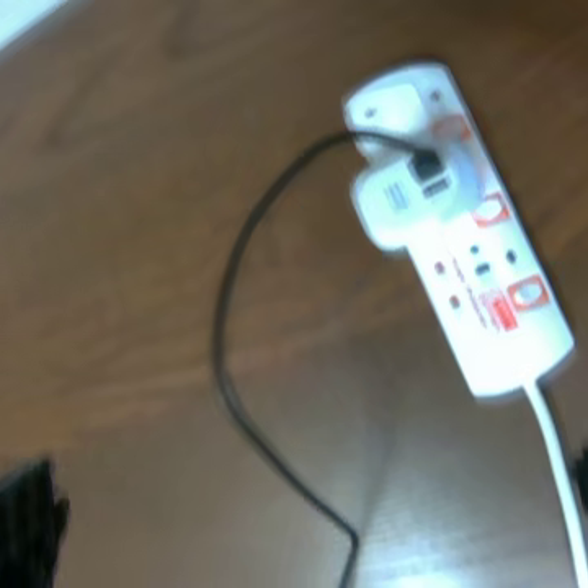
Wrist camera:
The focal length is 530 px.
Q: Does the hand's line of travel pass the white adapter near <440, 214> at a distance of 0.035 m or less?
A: No.
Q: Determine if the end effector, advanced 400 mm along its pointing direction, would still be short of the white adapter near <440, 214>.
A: No.
